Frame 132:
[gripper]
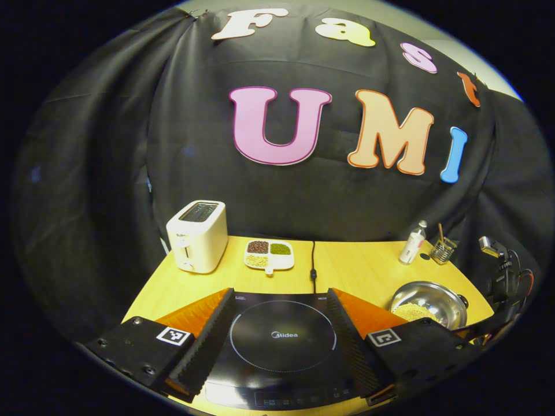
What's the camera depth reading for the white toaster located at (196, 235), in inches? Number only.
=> 16
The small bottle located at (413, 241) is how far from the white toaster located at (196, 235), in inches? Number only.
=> 26
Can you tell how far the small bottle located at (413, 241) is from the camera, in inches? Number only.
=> 19
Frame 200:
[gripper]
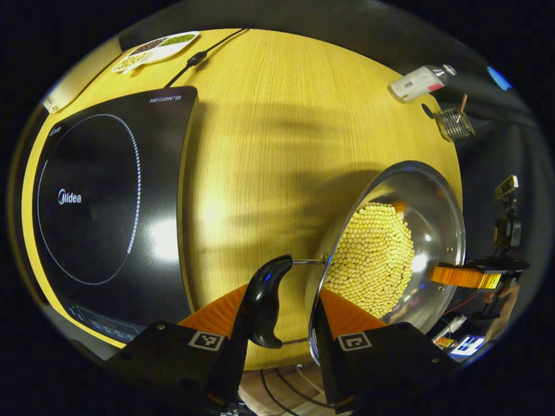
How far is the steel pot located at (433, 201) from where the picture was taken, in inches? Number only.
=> 7
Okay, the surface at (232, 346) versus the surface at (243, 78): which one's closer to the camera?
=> surface at (232, 346)
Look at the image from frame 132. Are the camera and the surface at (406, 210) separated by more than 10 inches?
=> Yes.
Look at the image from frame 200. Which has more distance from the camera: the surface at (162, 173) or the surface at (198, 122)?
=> surface at (198, 122)
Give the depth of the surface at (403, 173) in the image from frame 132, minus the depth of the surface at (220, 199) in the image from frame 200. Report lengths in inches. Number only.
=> 14
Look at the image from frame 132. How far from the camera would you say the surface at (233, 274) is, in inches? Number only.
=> 18
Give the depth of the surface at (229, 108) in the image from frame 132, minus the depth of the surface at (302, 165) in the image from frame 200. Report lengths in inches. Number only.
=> 11
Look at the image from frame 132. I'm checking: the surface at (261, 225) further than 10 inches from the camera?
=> Yes.
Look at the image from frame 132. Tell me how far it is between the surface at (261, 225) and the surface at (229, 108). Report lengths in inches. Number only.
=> 18
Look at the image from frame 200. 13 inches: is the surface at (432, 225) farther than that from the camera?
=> No.
